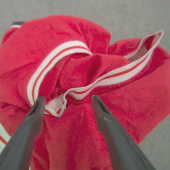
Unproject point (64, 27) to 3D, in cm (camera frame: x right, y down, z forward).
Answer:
(-2.5, -6.8, 13.3)

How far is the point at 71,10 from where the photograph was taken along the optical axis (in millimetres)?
239

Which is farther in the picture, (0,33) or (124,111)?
(0,33)

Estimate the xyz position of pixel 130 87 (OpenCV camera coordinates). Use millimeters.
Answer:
(59, 3, 161)

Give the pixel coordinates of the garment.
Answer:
(72, 77)

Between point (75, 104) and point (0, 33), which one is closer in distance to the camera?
point (75, 104)

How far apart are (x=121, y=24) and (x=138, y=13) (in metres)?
0.07

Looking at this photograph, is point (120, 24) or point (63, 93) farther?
point (120, 24)

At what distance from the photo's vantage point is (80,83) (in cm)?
14.3

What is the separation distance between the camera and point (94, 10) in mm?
251

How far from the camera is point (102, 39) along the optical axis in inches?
6.36

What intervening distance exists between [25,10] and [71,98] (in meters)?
0.22

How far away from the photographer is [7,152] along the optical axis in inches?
2.02

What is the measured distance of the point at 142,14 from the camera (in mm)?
277

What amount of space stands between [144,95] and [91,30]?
111 millimetres

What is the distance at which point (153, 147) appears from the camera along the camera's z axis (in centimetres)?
18.5

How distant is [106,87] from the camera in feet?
0.52

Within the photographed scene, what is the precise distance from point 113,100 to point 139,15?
0.748 feet
